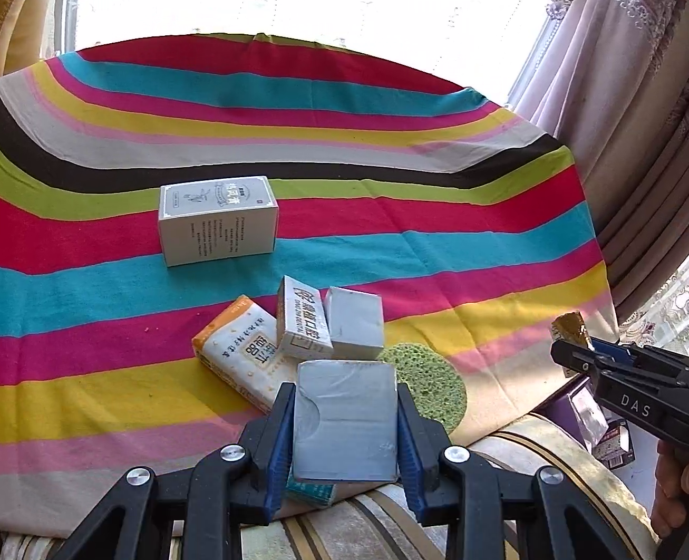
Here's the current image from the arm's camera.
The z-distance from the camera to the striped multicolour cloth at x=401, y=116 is 59.2 cm.
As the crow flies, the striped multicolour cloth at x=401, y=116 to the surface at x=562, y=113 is 32.5 cm.
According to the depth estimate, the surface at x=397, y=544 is 12.2 cm from the camera.
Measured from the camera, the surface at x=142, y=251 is 24.9 cm away.
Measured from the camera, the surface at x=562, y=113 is 45.2 cm away.
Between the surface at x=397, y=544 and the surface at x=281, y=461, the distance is 10.5 cm.
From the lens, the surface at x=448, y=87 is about 61.6 cm away.
